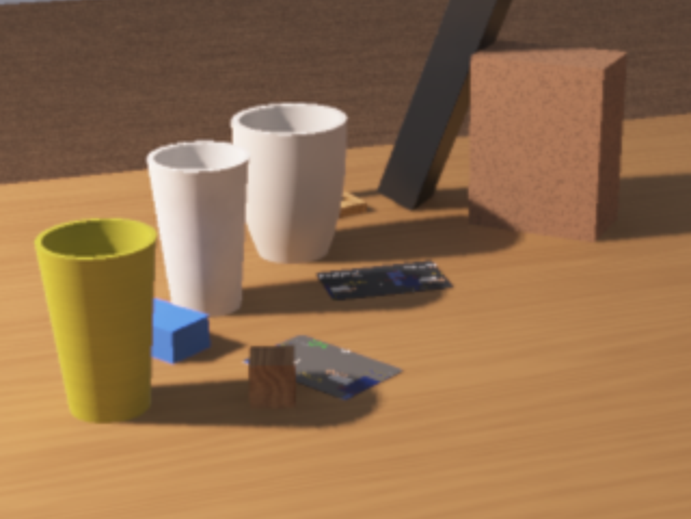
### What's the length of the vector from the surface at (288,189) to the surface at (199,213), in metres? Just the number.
0.106

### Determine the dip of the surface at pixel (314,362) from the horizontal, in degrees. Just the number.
0

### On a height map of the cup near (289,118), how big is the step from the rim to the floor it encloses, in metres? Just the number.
0.095

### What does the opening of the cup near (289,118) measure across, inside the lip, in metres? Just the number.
0.072

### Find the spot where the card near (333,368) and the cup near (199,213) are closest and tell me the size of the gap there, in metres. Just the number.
0.061

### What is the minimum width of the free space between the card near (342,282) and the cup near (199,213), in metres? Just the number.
0.060

